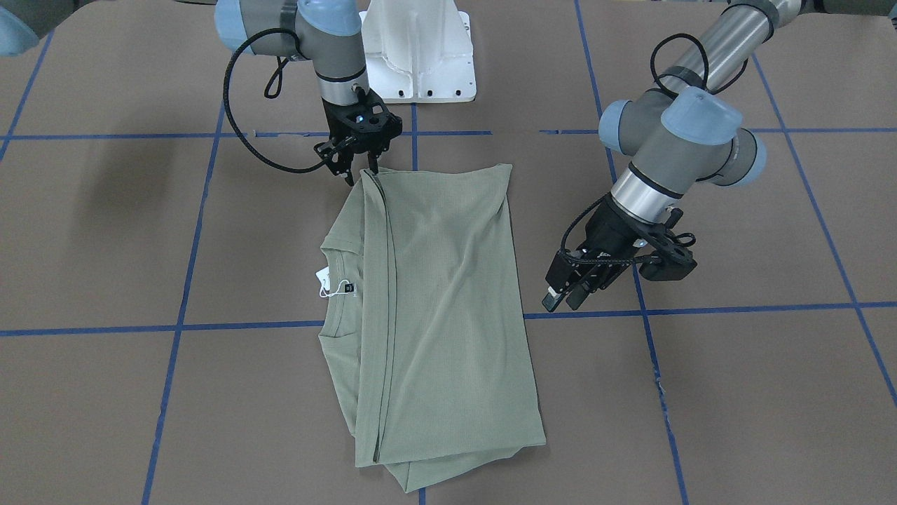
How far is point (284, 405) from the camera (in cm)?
76.9
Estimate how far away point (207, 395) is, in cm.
76.8
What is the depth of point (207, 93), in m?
1.02
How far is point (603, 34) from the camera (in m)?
1.14
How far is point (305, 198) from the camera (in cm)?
92.4
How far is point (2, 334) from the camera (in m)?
0.79
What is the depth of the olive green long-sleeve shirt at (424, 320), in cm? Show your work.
Endpoints: (404, 167), (443, 474)
True span ≈ 54.7 cm
Span in pixels = √((443 - 404)² + (474 - 167)²) = 309 px
Focal length ≈ 480 px
Distance from the camera = focal length × true span / span in pixels = 480 × 54.7 / 309 = 85.0 cm
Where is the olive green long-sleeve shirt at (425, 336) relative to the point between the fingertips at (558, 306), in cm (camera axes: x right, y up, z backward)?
-20.2, -6.0, -9.6
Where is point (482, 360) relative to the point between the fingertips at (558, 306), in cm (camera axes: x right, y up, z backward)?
-10.7, -9.9, -8.6
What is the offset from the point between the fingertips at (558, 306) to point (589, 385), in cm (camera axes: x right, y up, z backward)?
7.1, -14.1, -9.2
